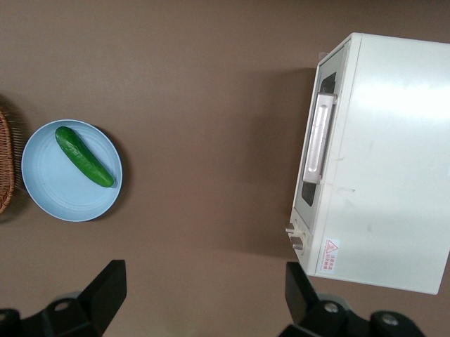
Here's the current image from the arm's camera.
Operator: how much further forward from the jaw tips to the white oven at 394,161
Robot: 23.1cm.
Operator: Could you work out how far sideways the hand has to go to line up with the white oven at 394,161?
Robot: Right 24.2cm.
Operator: Gripper-frame vertical error to the white oven at 394,161?
Robot: Up 3.5cm.
